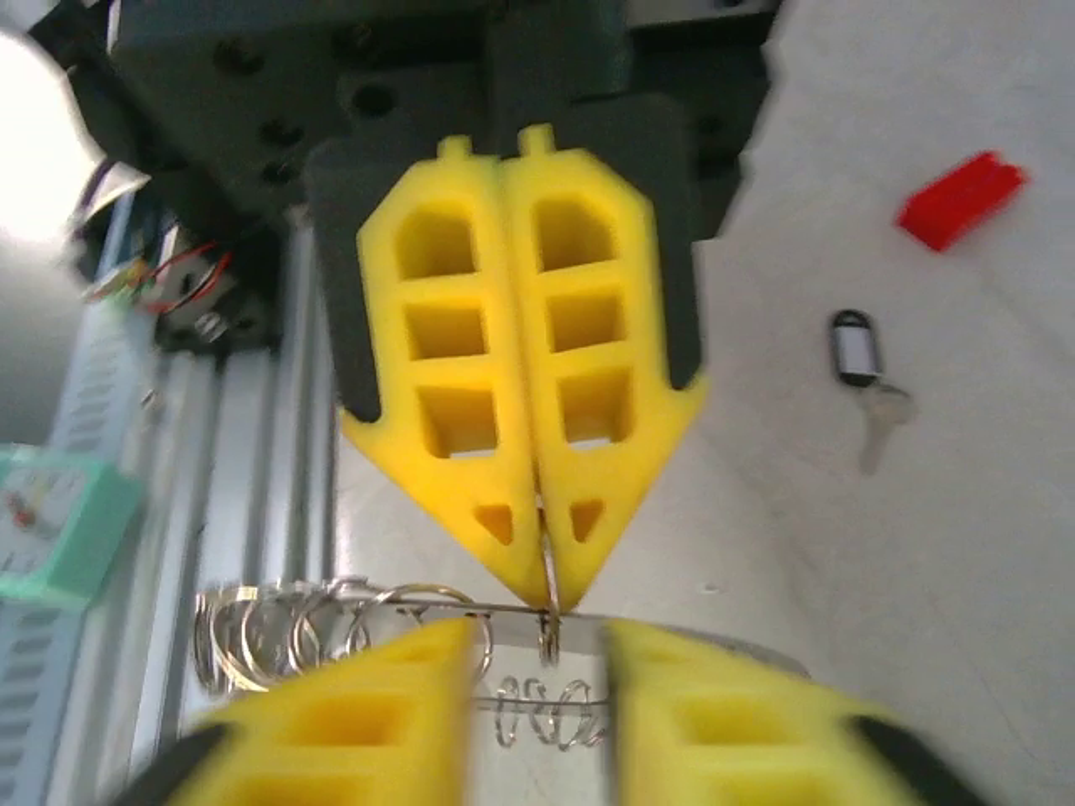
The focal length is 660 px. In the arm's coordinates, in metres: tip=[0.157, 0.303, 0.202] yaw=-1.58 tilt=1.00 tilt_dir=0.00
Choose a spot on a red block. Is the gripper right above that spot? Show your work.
Red block: pixel (980, 188)
Going straight down, the gripper lands at: (546, 748)
Gap right in the image ~ 0.243 m
Gap up in the image ~ 0.270 m
Image right, in the arm's axes = (cos(yaw), sin(yaw)) = (cos(-1.58), sin(-1.58)) = (-0.009, -1.000)
Image up, in the arm's axes = (-sin(yaw), cos(yaw)) = (1.000, -0.009)
Move = gap right * image right + gap up * image up = 0.243 * (-0.009, -1.000) + 0.270 * (1.000, -0.009) = (0.268, -0.245) m
New position = tip + move = (0.157, 0.303) + (0.268, -0.245) = (0.425, 0.058) m
Length of the move = sqrt(0.268**2 + (-0.245)**2) = 0.363 m
Lined up (within 0.02 m)? 0.363 >= 0.02, so no
